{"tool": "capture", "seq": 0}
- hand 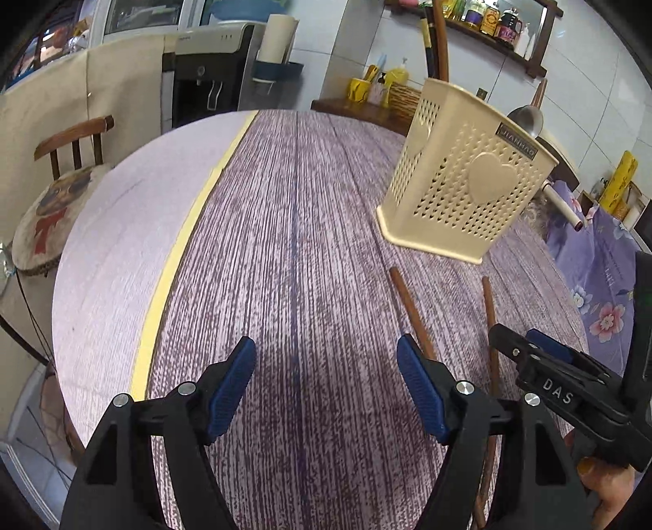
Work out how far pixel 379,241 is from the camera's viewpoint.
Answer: 23.0 cm.
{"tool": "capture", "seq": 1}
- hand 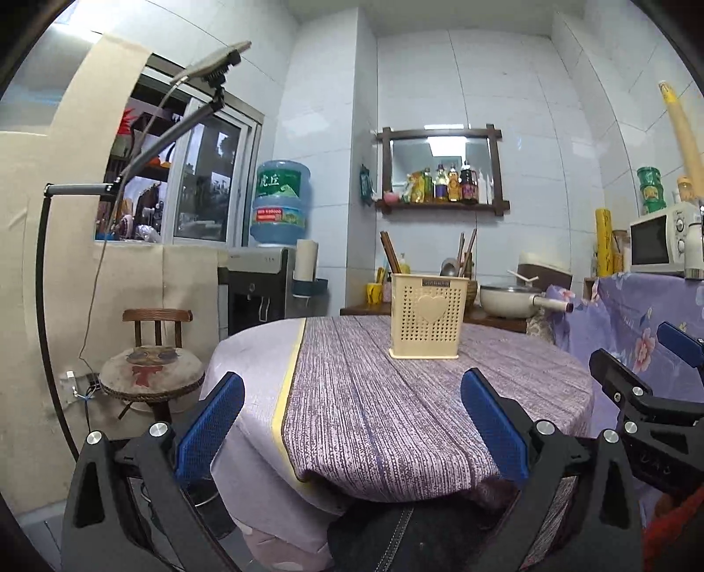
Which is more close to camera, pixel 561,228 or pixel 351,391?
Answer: Pixel 351,391.
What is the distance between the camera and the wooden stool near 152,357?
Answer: 61.5 cm.
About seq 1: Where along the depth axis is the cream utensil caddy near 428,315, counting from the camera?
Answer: 47.1 cm.
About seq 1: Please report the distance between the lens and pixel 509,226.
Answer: 129.0 cm.
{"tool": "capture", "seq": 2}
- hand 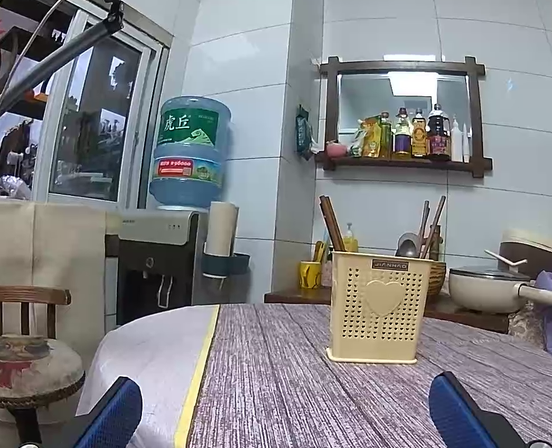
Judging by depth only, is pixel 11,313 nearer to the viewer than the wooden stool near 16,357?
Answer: No.
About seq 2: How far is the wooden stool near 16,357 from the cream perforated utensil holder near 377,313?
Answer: 71.0 cm.
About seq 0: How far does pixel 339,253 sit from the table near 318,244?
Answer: 1.9 cm.
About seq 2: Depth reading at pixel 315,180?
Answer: 163.1 cm.
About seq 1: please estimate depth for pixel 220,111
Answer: 98.2 cm.
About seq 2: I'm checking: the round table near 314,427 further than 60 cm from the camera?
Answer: No.
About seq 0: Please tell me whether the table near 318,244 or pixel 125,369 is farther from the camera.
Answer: The table near 318,244.
